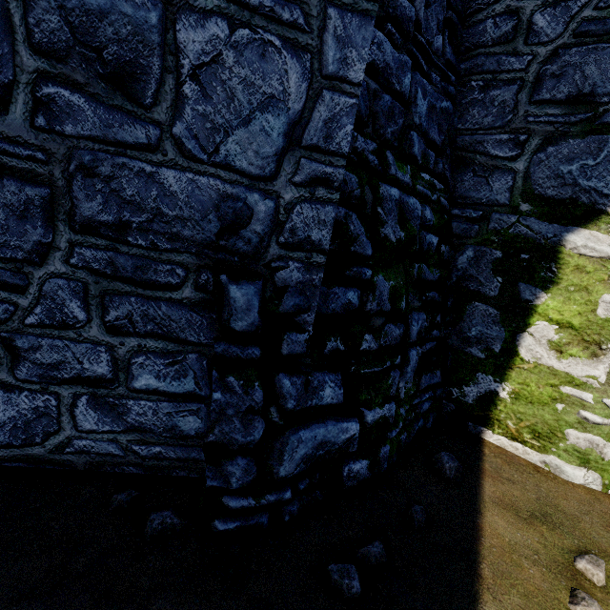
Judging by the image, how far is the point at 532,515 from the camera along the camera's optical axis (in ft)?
9.42

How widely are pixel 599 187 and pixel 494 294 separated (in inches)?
54.7

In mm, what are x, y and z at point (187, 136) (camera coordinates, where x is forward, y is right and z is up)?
(1863, -719, 1028)

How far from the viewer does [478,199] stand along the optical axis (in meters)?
3.70

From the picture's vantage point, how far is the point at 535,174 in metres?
3.35

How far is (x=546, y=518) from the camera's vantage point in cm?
286

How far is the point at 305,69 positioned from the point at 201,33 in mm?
609

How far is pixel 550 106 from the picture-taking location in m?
3.22

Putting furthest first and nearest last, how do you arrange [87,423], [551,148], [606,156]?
[551,148]
[606,156]
[87,423]

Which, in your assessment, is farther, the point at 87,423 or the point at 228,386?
the point at 87,423

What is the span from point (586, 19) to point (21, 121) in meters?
4.89

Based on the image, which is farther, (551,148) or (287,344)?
(551,148)

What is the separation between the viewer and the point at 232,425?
82.4 inches

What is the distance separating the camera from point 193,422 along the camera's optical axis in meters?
2.43

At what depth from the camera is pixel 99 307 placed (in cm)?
210

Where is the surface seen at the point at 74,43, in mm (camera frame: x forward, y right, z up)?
(1678, -1266, 1439)

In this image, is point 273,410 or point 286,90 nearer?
point 286,90

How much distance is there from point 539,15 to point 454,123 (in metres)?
1.17

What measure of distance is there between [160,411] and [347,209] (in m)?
2.18

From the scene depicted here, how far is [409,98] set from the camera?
120 inches

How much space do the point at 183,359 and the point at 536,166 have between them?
408 centimetres

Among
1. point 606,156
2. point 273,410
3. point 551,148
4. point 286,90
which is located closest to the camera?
point 286,90

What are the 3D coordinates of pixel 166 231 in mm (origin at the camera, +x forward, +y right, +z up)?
(2004, -911, 485)
